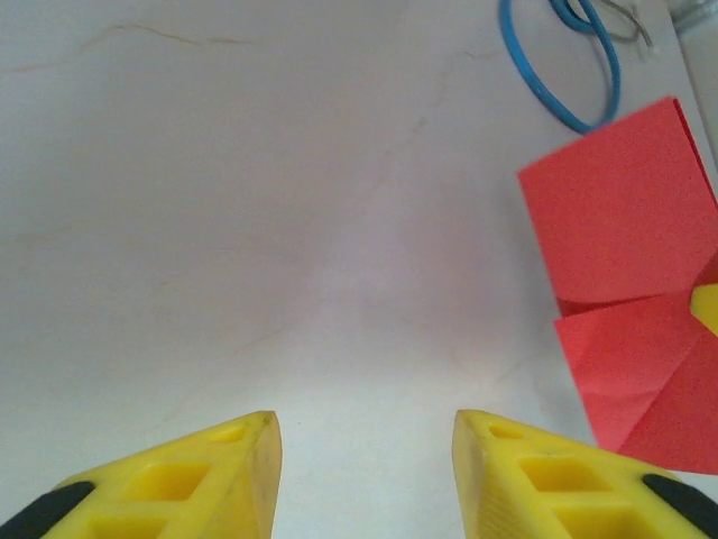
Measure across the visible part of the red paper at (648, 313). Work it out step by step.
Actual span ~ 19.3 cm
Endpoints: (603, 129), (686, 470)
Span in pixels = sqrt((686 - 603)**2 + (470 - 129)**2) = 351 px
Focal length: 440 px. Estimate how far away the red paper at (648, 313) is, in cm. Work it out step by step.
Distance from the camera = focal length * actual span / span in pixels = 440 * 19.3 / 351 = 24.2 cm
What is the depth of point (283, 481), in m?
0.203
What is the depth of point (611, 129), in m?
0.251
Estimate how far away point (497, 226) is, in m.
0.324
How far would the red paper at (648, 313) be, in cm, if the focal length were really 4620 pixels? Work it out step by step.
Distance from the camera = focal length * actual span / span in pixels = 4620 * 19.3 / 351 = 254.0 cm
